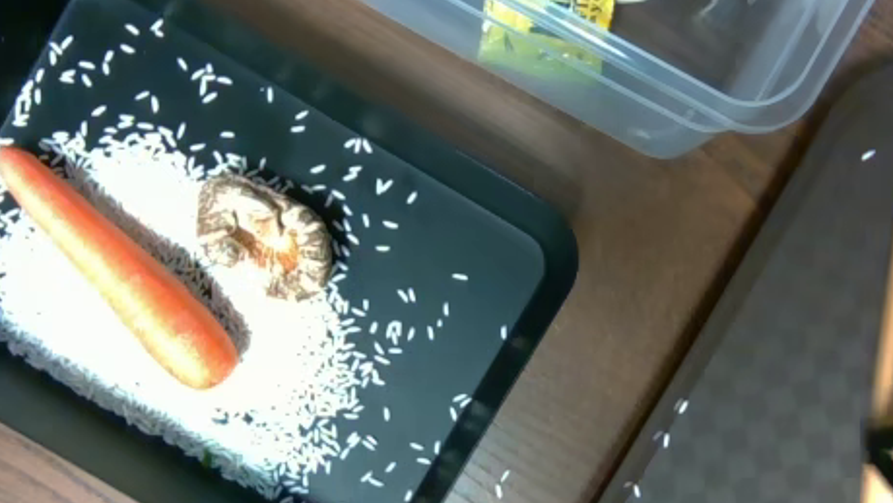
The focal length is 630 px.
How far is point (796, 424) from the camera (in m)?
0.288
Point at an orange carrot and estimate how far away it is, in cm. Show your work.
Position in the image: (169, 321)
Edges: (6, 148), (223, 379)
Size in the image = sqrt((223 - 6)^2 + (379 - 148)^2) = 317 px
True size: about 13.8 cm
Distance = focal length * true size / size in the image = 630 * 13.8 / 317 = 27.4 cm
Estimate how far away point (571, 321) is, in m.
0.291
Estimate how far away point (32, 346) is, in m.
0.291
